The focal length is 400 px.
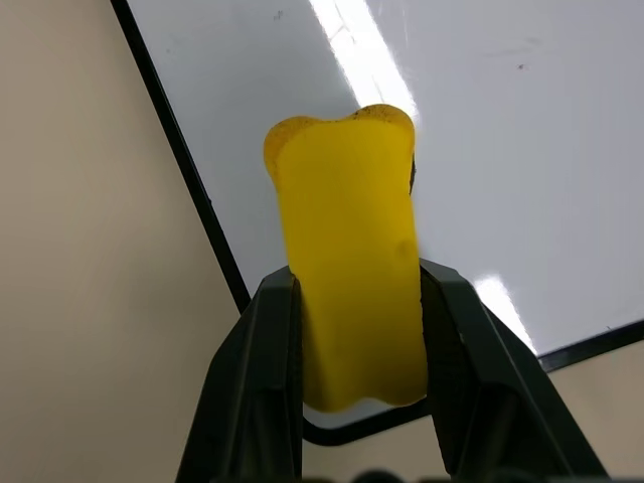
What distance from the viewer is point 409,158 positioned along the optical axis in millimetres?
89

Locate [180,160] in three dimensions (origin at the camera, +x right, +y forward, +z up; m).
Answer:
(-0.039, 0.114, 0.023)

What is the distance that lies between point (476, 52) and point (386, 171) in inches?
2.24

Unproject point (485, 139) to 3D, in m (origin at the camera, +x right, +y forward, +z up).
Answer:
(0.048, 0.112, 0.029)

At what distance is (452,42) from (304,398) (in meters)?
0.104

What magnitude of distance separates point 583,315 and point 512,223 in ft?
0.099

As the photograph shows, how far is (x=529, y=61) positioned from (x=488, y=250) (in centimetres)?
5.6

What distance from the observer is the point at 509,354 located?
6.5 cm

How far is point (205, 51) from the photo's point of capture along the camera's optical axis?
11.4 cm

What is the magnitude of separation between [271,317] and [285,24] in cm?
8.8

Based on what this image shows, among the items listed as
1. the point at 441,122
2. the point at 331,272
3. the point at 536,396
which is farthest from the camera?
the point at 441,122

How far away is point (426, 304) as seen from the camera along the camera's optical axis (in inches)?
3.20

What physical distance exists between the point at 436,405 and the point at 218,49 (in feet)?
0.356

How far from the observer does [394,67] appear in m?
0.114

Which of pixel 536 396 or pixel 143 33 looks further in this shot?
pixel 143 33

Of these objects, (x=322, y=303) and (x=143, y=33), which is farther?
(x=143, y=33)

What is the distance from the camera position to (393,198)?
3.31 inches

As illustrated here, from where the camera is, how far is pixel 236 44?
115 mm

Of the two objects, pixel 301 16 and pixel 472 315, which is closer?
pixel 472 315

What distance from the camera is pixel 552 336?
0.344 ft

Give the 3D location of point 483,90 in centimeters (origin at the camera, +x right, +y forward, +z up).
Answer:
(4.8, 11.3, 4.3)

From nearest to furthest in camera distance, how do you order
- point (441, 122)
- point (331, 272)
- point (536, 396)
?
point (536, 396) → point (331, 272) → point (441, 122)

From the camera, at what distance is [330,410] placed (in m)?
0.085
